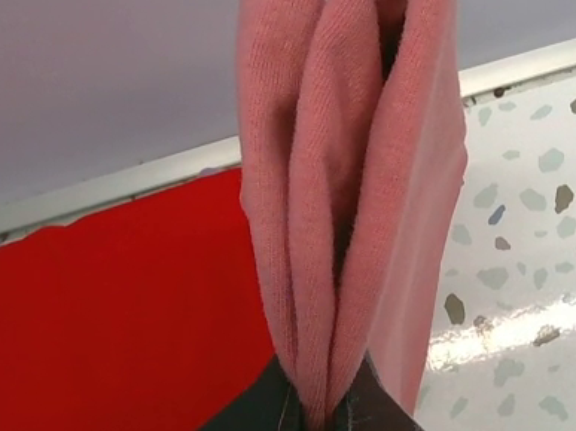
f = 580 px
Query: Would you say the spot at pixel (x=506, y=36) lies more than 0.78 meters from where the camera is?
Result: no
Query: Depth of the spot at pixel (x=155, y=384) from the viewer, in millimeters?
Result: 349 millimeters from the camera.
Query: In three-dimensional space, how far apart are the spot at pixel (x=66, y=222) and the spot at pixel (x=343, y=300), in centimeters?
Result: They're about 38.9 centimeters apart.
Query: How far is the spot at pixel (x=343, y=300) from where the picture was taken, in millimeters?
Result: 96 millimeters, roughly.
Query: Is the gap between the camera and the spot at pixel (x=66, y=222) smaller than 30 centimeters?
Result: no
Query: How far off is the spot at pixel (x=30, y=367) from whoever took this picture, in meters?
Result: Somewhere near 0.369 meters.
